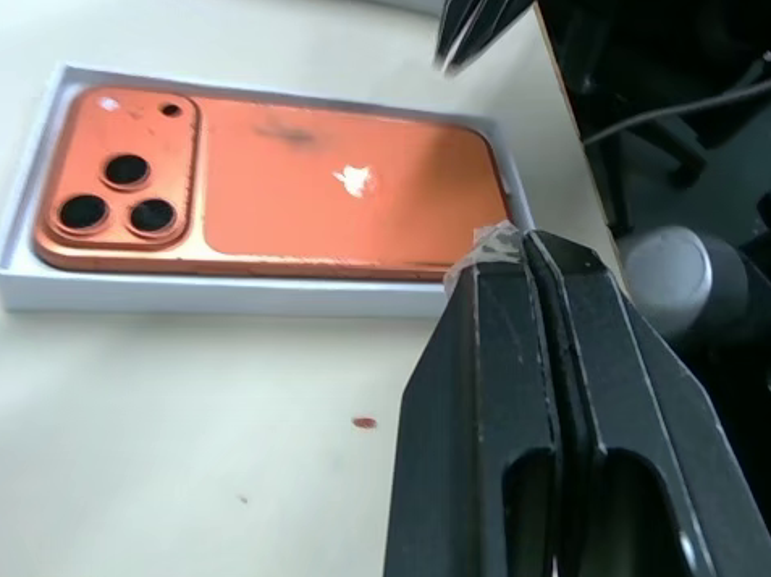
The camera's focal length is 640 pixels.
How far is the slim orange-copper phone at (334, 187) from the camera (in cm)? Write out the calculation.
Actual size ~ 16.4 cm
Edges: (49, 176), (505, 195)
Size in pixels = sqrt((505 - 49)**2 + (195 - 176)**2) = 456 px
Distance from the camera = focal length * actual size / size in pixels = 640 * 16.4 / 456 = 23.0 cm
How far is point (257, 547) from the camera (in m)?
0.166
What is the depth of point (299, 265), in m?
0.214
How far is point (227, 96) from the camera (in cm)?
25.4
